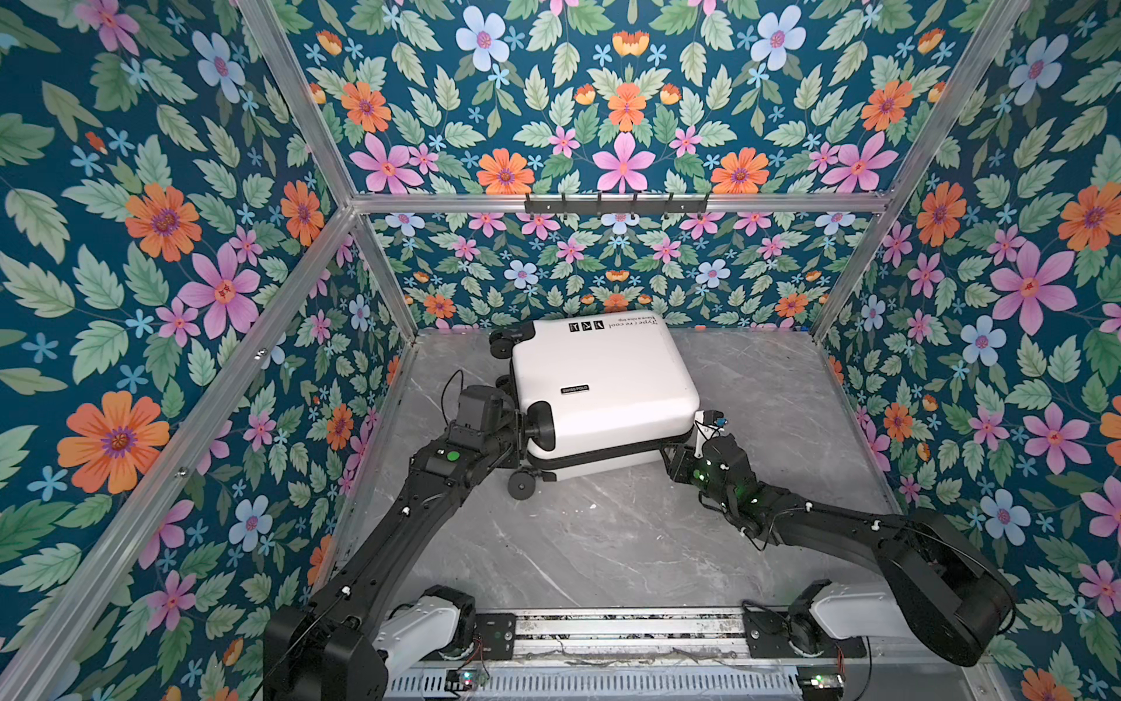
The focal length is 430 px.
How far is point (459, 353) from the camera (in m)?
1.169
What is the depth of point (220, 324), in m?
0.650
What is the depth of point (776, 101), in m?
0.805
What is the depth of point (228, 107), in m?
0.656
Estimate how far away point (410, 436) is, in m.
1.019
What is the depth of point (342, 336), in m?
0.960
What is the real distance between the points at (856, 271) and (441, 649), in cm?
121.0
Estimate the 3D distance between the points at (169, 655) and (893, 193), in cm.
147.1
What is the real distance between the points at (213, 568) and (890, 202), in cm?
141.3
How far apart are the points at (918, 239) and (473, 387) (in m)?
0.941
